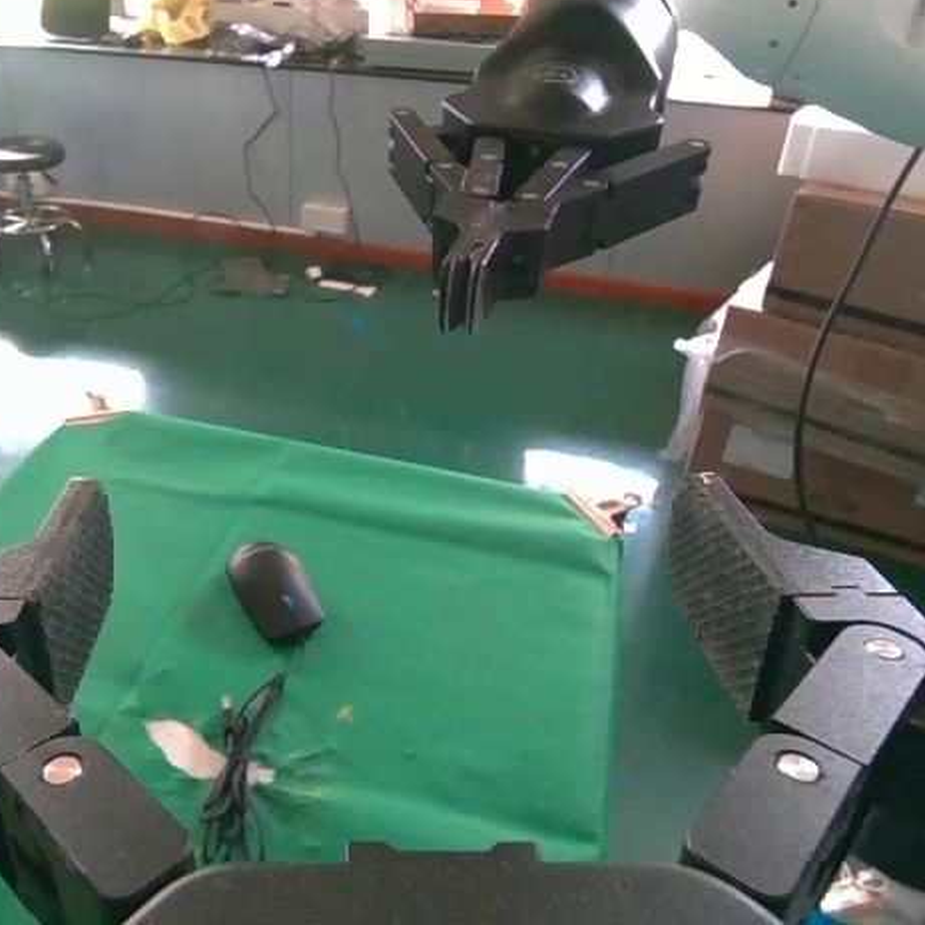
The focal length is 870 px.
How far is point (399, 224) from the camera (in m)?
3.09
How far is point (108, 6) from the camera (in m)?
3.04
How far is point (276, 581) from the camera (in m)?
0.67
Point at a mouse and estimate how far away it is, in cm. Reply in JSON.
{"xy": [274, 589], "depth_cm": 66.6}
